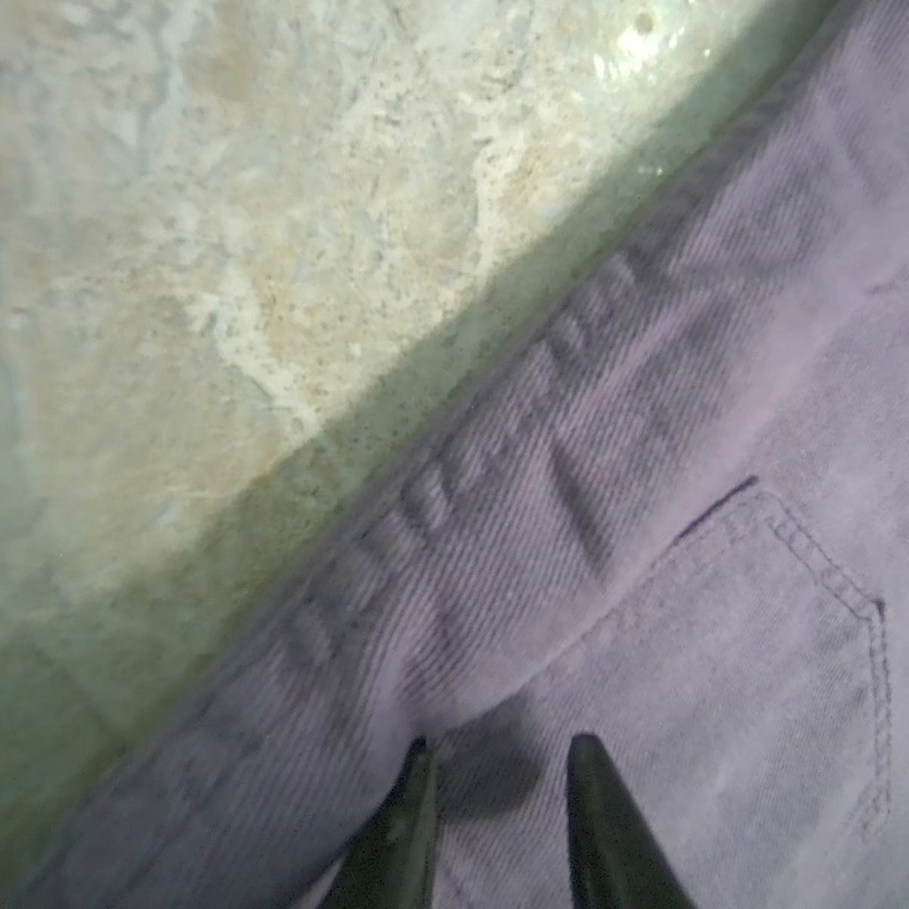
offset fingertips→the fabric at (x=753, y=538), gripper frame, all three axes
Right 5.5 cm, up 2.3 cm and forward 3.1 cm
